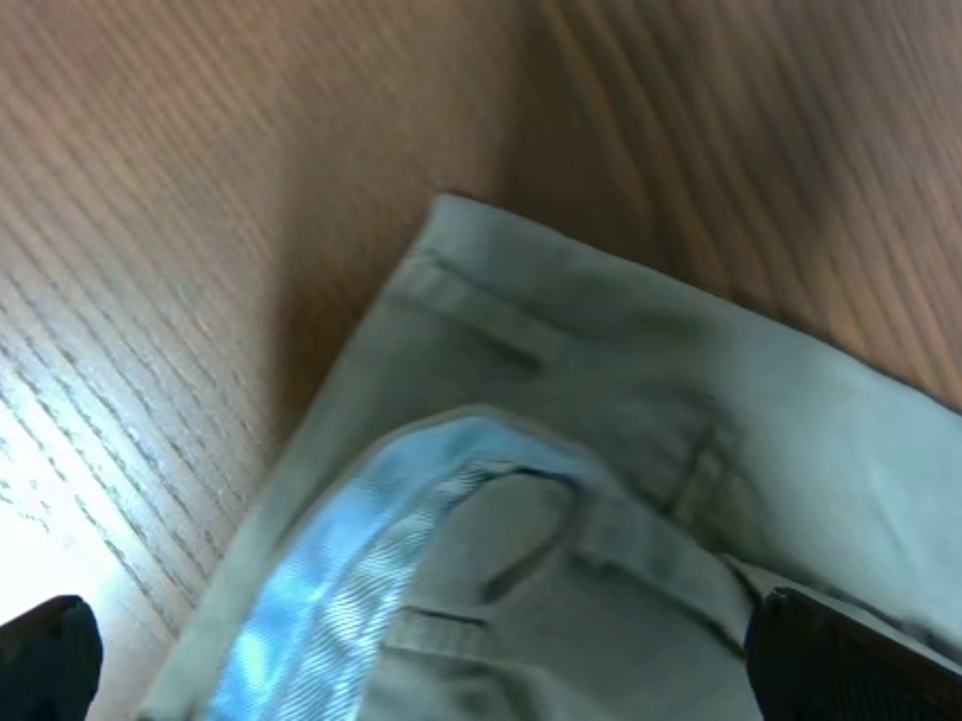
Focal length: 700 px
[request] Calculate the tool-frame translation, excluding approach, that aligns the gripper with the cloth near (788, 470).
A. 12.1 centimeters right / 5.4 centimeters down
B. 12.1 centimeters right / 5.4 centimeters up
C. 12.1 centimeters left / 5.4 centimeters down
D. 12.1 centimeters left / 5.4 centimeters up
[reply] A
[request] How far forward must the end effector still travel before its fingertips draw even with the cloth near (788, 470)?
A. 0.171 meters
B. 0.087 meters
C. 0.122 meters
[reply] C
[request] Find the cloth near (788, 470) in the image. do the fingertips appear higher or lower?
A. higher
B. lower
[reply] B
